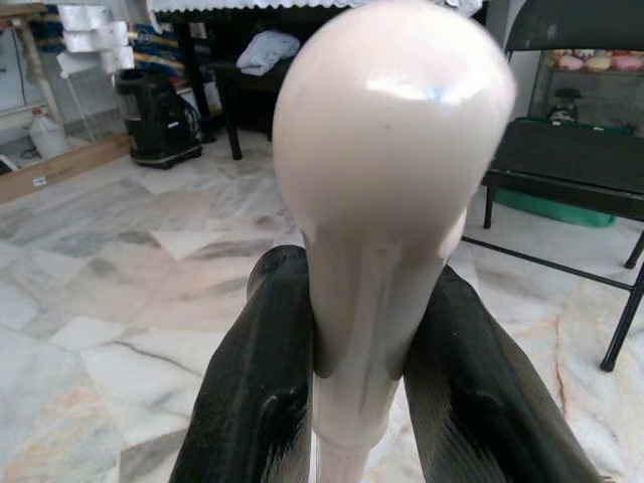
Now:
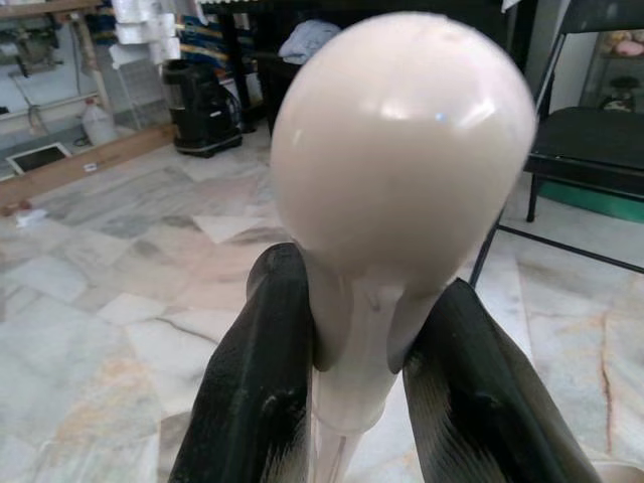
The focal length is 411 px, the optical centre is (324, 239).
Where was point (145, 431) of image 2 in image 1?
[103, 465]
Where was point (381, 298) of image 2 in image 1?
moved
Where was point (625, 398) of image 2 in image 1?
[577, 399]
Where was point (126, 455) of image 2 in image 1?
out of view
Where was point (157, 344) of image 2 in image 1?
[116, 370]
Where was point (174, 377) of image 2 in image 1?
[135, 404]
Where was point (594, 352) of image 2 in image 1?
[549, 355]
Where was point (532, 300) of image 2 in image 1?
[491, 306]
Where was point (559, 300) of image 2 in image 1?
[516, 305]
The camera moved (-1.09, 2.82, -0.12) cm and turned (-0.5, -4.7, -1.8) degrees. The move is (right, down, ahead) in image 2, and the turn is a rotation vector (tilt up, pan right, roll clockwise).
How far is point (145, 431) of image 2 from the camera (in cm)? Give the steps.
Same point in image 1: (103, 465)
Lens distortion: small
With the camera's turn undone = (103, 465) rotated by (0.5, 4.7, 1.8) degrees = (139, 445)
Disparity in y = 445 − 431 = 14 px
Pixels from centre = 445 − 239 = 206 px
Depth = (focal length × move down − pixels from centre × move ahead) / disparity = (411 × 2.82 − 206 × (-0.12)) / 14 = (1159.02 − (-24.72)) / 14 = 1183.74 / 14 = 84.6 cm
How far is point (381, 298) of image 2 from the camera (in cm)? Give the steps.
Same point in image 1: it moved, so can't triangulate
Depth ≈ 6.3 cm
